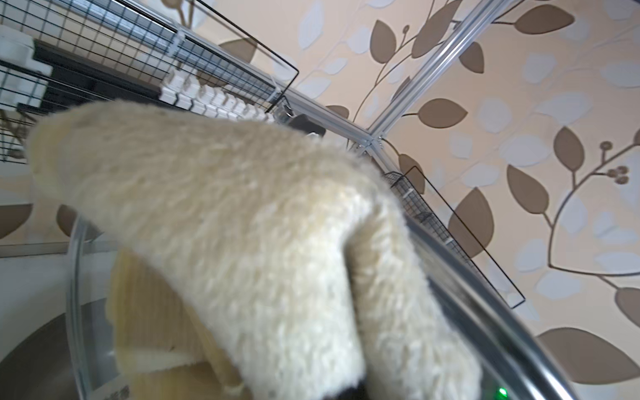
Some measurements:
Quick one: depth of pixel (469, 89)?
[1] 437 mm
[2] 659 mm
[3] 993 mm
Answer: 2
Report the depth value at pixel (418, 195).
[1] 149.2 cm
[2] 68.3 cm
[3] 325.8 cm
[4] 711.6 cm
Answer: 2
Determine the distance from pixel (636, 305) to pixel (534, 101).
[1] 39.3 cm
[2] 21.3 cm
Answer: 1
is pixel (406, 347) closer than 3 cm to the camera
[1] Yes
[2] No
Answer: 2
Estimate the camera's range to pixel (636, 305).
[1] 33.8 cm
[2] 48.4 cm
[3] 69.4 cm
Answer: 2
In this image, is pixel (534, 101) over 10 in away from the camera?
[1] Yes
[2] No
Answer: 1
